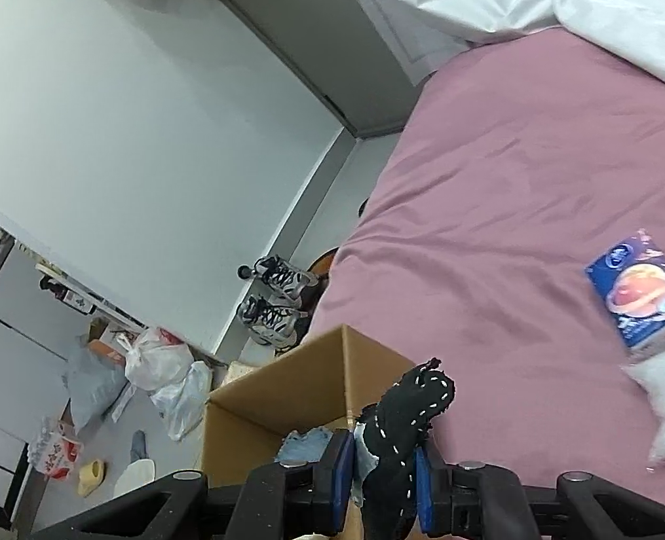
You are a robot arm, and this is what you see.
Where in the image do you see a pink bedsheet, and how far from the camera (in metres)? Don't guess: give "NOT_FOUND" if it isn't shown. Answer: (568, 156), 0.380 m
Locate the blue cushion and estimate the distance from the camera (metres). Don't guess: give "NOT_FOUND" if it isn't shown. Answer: NOT_FOUND
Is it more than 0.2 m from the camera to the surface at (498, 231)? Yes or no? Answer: yes
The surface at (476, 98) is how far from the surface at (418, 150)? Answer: 0.092 m
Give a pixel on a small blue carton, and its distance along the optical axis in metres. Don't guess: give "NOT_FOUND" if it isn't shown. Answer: (640, 290), 0.250 m
